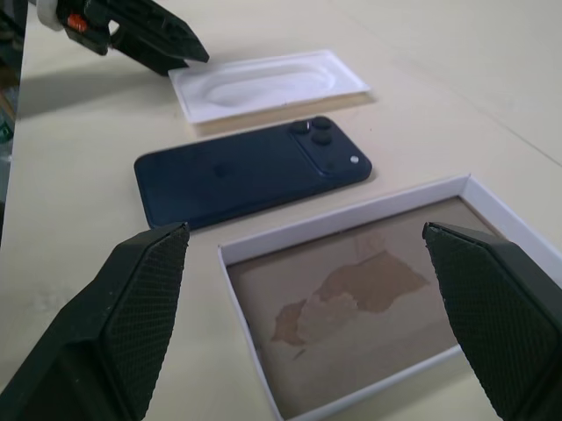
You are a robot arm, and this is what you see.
- What's the camera's distance to point 403,224? Answer in millimetres.
- Around 211 millimetres
- Are the camera and point 256,238 separated by more than 300 millimetres?
- No
- If you measured straight from point 256,238 to point 465,341 with a ruler, what would you get? Answer in millimetres.
- Around 130 millimetres
- Looking at this photo, what's the depth of point 272,276? Answer in millimetres.
- Around 188 millimetres
- Estimate the distance from the camera to point 480,239. Answer in millimetres.
- Around 78 millimetres
- Which is more close to camera, point 190,124 or point 465,341?
- Point 465,341
- distance from camera to point 176,229? Answer in millimetres.
- Around 91 millimetres
- Tell me how far it is between point 190,124 and point 272,276. Answer in millimetres.
- Around 162 millimetres
